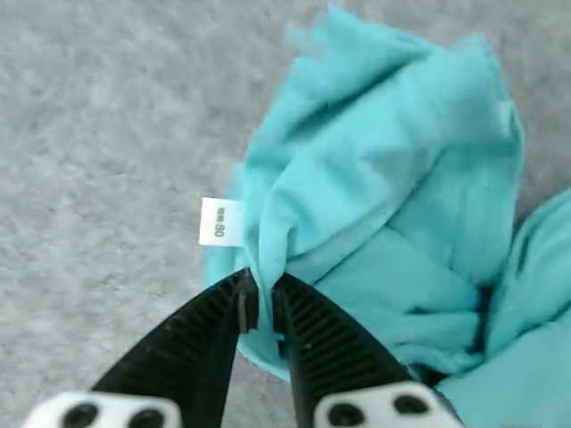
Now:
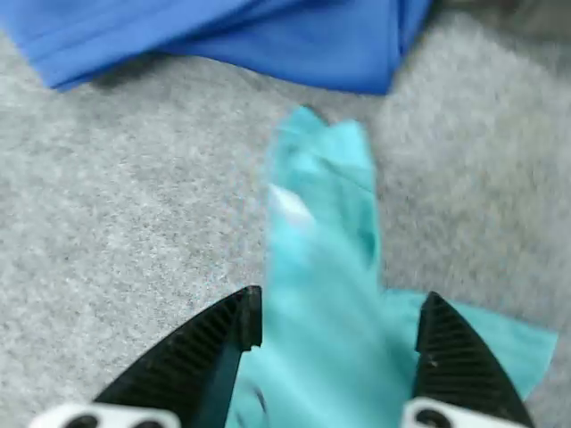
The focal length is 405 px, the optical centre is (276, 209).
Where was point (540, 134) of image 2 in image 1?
out of view
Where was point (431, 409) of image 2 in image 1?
on the gripper
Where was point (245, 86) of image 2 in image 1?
out of view
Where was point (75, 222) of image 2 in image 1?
[45, 69]
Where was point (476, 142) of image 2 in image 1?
out of view
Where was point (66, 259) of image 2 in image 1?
[32, 128]
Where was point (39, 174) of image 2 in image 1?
out of view
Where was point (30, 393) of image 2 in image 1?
out of view
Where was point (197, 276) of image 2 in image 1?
[217, 153]
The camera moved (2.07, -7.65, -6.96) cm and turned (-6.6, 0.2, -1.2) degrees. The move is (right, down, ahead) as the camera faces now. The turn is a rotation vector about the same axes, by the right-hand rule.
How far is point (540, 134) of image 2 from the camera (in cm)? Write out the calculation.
Same point in image 1: out of view, so can't triangulate
Depth ~ 19.9 cm
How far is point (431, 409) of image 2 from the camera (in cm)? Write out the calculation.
Same point in image 1: it moves with the camera, so can't triangulate
Depth ~ 7.2 cm
